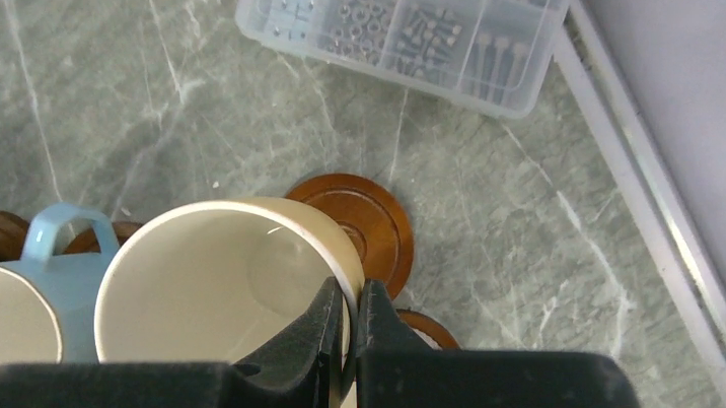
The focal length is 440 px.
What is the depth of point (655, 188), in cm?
33.1
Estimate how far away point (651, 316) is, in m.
0.32
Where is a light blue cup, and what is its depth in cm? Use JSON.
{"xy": [16, 306], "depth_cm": 27.2}
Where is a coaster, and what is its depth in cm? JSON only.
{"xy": [347, 196], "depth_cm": 32.1}
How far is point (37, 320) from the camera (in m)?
0.28
